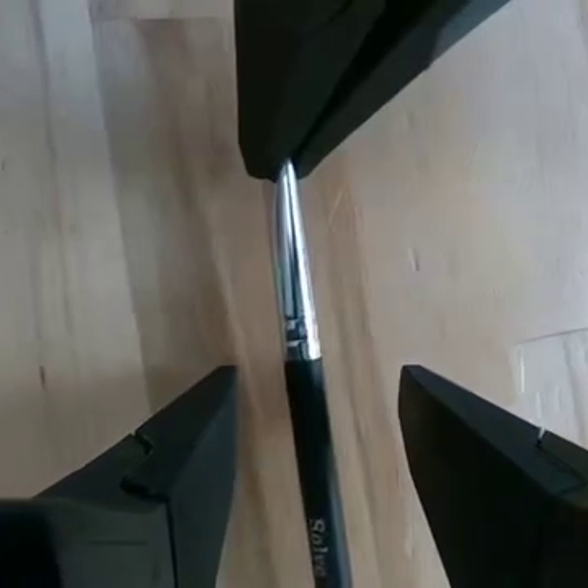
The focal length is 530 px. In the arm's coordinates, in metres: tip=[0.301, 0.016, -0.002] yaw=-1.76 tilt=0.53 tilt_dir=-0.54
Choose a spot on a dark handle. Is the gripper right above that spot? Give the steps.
Dark handle: pixel (307, 474)
Going straight down, the gripper lands at: (328, 382)
Error right in the picture ≈ -0.005 m
Error up in the picture ≈ -0.018 m
Picture right, in the arm's axes = (cos(yaw), sin(yaw)) = (cos(-1.76), sin(-1.76)) = (-0.188, -0.982)
Picture up, in the arm's axes = (-sin(yaw), cos(yaw)) = (0.982, -0.188)
Move = error right × picture right + error up × picture up = -0.005 × (-0.188, -0.982) + (-0.018) × (0.982, -0.188) = (-0.017, 0.008) m
Goal = tip + move = (0.301, 0.016) + (-0.017, 0.008) = (0.284, 0.024) m
Length of the move = √((-0.017)² + 0.008²) = 0.019 m
Lined up (within 0.02 m)? 0.019 < 0.02, so yes
